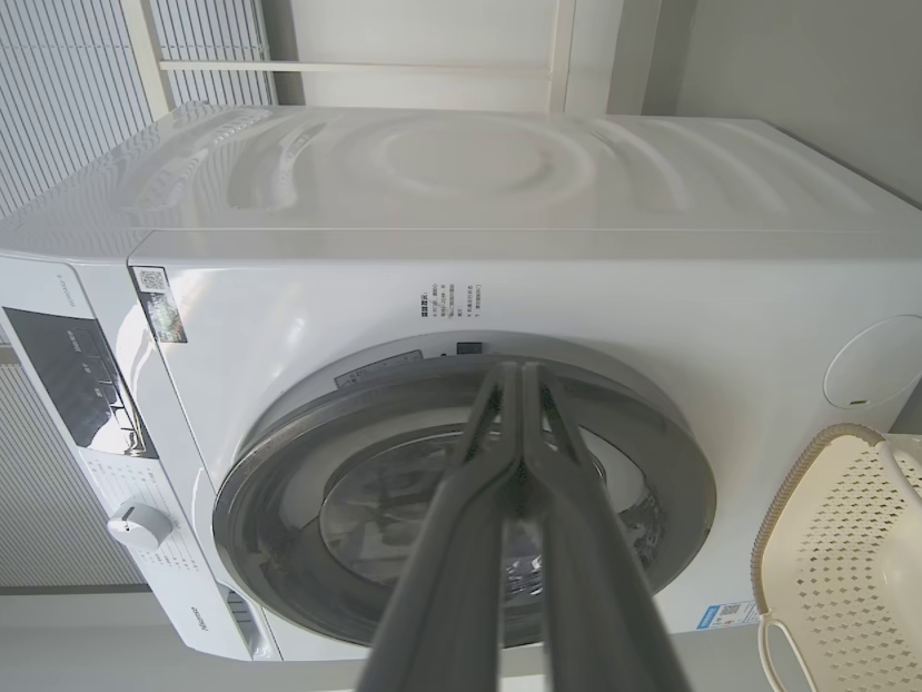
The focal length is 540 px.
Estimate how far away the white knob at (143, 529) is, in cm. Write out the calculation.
Real size ≈ 5.4 cm
Edge pixels: (115, 513), (162, 540)
Apparent size = √((162 − 115)² + (540 − 513)²) = 54 px
Distance from the camera = focal length × real size / apparent size = 540 × 5.4 / 54 = 54.0 cm
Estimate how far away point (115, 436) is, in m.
0.498
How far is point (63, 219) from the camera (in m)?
0.445
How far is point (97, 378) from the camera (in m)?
0.459
